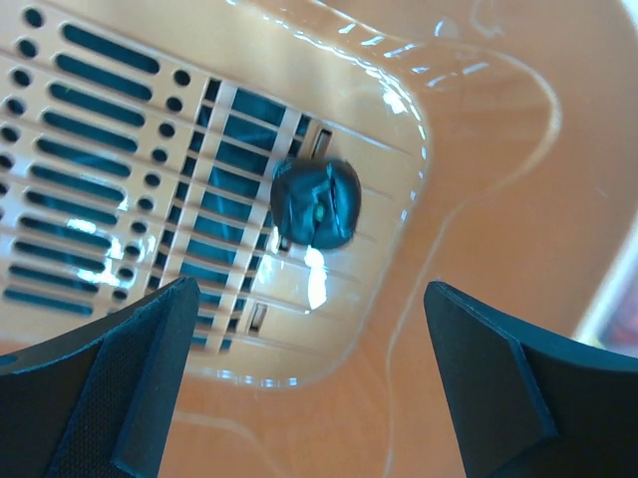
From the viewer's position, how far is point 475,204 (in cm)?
22.1

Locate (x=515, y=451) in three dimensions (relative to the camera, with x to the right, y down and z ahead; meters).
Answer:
(0.043, 0.046, 0.084)

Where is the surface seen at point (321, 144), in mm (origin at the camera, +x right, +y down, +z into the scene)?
(1, -63, 256)

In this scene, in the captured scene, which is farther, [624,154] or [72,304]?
[72,304]

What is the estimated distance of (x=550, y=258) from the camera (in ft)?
0.55

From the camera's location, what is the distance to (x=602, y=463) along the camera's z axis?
63mm

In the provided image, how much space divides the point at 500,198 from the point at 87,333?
0.19 m

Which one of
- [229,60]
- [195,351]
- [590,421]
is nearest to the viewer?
[590,421]

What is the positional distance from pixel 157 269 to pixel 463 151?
207mm

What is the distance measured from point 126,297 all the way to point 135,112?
11.8 centimetres

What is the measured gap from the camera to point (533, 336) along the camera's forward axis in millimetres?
89

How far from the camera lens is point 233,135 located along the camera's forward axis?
0.797 ft

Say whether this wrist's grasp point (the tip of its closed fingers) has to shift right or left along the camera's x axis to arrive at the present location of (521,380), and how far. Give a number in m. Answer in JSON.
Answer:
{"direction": "right", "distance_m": 0.046}

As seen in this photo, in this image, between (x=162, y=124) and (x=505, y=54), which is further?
(x=162, y=124)

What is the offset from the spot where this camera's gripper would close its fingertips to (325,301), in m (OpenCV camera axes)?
(0.007, 0.026, 0.140)

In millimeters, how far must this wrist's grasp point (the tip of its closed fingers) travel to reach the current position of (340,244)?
77

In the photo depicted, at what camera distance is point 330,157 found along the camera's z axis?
26.0 cm

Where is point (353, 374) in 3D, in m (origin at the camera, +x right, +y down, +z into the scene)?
(0.024, 0.097, 0.284)

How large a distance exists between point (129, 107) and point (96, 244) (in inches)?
3.43

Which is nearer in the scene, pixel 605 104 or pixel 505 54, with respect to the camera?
pixel 605 104

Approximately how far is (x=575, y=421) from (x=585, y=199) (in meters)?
0.12

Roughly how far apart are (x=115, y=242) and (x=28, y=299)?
65 mm

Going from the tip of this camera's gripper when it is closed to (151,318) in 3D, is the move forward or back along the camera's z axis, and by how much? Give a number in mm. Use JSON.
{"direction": "back", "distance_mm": 42}

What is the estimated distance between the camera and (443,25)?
169 mm

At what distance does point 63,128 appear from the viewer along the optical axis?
0.22 meters

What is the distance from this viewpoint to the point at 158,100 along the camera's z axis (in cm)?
22.8

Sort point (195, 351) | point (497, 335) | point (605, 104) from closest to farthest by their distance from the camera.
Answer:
point (497, 335) → point (605, 104) → point (195, 351)
